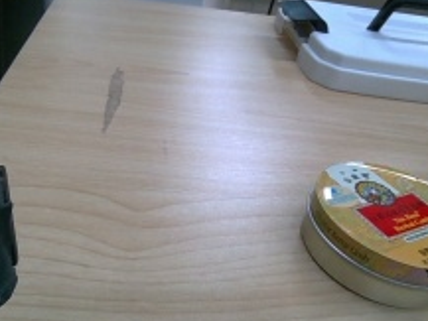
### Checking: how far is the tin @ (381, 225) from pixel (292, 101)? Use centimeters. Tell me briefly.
Best guess: 16.0 cm.

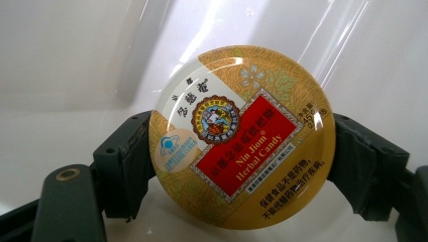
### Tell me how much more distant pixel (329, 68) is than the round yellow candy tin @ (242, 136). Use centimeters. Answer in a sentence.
My estimate is 9.7 cm.

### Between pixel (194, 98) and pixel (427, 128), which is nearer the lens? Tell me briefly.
Pixel (194, 98), it seems.

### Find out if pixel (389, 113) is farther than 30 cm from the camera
no

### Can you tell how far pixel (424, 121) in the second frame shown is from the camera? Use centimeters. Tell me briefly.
Somewhere near 16.8 cm.

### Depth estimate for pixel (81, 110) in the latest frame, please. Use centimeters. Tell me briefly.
18.9 cm from the camera.

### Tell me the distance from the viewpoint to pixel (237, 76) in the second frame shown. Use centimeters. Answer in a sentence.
The depth is 6.9 cm.

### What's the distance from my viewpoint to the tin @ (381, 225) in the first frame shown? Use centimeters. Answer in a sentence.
I'd say 17.7 cm.

